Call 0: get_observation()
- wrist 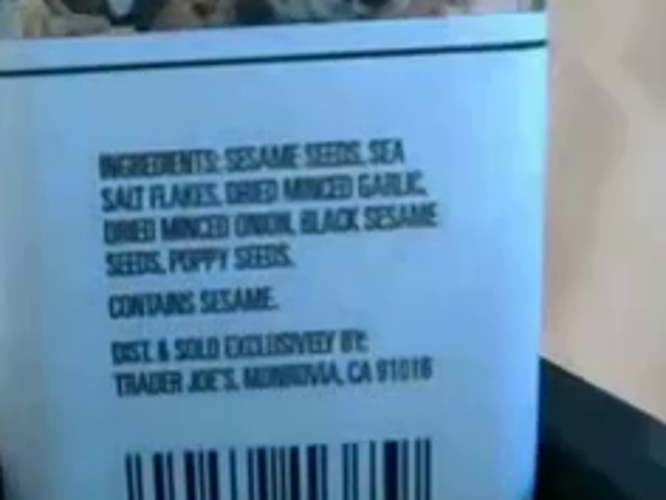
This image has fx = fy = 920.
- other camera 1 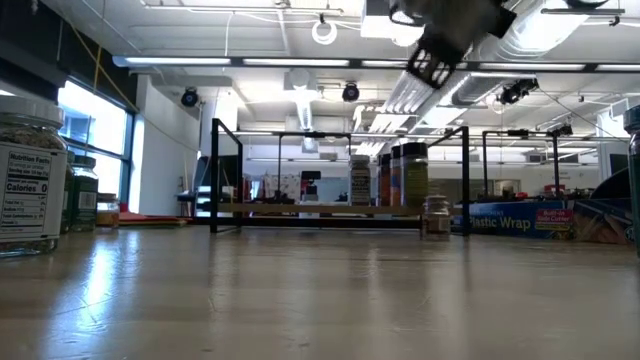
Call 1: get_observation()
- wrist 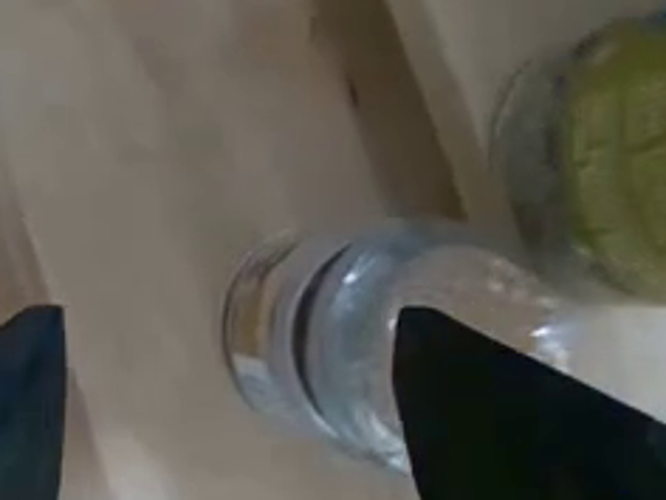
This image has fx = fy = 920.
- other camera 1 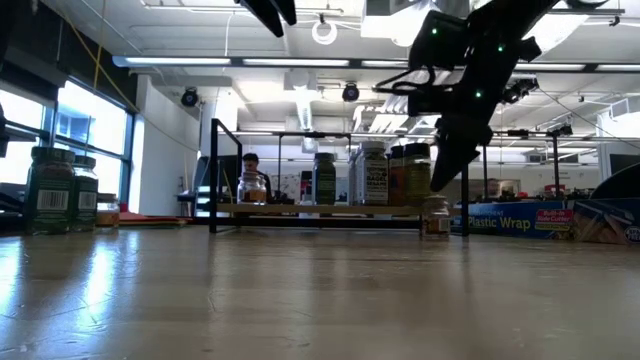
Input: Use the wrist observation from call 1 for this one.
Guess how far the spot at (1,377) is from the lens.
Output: About 8.1 cm
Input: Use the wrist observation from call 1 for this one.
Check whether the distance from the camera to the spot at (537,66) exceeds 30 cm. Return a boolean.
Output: False
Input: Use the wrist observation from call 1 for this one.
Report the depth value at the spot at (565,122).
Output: About 13.5 cm
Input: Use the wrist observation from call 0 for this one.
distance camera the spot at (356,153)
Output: About 7.0 cm
